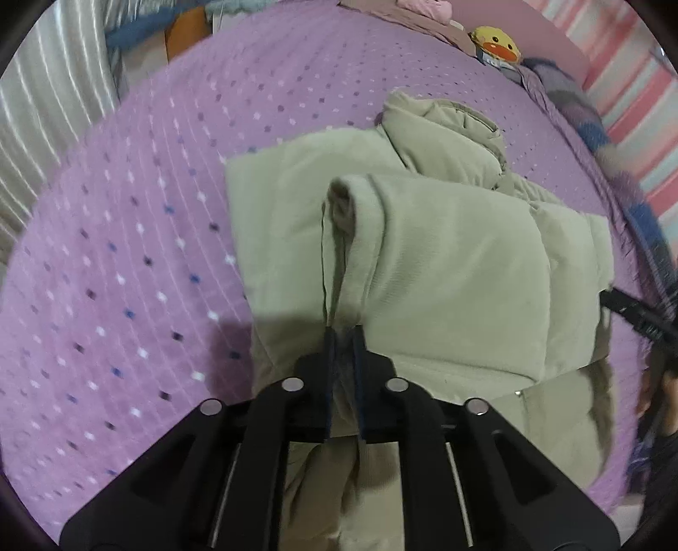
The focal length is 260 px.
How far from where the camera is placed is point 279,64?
0.36 meters

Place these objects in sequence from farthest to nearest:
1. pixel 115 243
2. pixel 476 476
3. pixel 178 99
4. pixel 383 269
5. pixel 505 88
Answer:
pixel 505 88 > pixel 178 99 > pixel 115 243 > pixel 383 269 > pixel 476 476

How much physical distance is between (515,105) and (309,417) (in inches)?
40.46

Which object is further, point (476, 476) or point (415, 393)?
point (415, 393)

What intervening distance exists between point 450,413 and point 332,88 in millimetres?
440

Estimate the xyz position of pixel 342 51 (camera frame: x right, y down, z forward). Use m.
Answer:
(0.017, -0.497, 0.432)

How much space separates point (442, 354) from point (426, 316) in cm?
2.7

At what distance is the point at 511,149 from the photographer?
0.42 meters

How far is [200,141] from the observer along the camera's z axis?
0.25m

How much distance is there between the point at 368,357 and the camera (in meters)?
0.09

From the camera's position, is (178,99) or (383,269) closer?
(383,269)

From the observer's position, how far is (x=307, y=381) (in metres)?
0.08

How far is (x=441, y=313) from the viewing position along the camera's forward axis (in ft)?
0.44

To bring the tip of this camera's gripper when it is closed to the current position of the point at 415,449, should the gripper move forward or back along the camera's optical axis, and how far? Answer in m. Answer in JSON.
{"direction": "back", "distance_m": 0.081}

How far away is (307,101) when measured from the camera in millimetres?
318

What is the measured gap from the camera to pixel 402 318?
0.431ft

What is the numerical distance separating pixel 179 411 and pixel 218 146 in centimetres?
26.9

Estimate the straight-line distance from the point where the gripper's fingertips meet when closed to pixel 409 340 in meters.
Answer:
0.04

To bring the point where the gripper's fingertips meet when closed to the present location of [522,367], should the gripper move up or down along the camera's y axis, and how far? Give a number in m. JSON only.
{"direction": "down", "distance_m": 0.035}

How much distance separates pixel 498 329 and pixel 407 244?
0.09 m

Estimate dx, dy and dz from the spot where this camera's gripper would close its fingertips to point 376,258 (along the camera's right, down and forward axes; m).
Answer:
(0.020, -0.042, -0.005)

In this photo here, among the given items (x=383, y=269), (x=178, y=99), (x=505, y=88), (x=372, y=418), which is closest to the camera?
(x=372, y=418)

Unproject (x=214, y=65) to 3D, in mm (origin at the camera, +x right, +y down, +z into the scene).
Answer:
(-224, -385, 334)

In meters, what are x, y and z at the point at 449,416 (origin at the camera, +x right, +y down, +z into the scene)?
(0.036, 0.045, 0.068)

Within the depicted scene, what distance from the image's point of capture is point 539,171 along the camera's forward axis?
1.405 ft

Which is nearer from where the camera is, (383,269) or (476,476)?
(476,476)

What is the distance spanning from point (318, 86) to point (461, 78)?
20.08 inches
